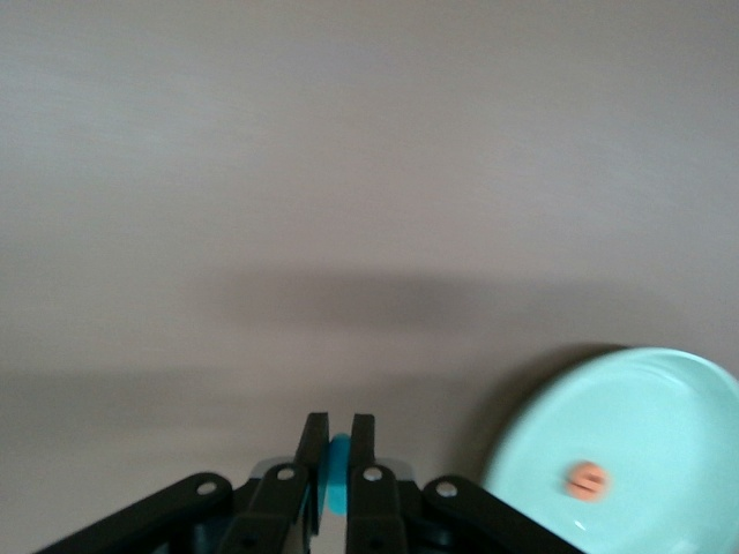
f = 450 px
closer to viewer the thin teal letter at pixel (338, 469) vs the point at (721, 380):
the thin teal letter at pixel (338, 469)
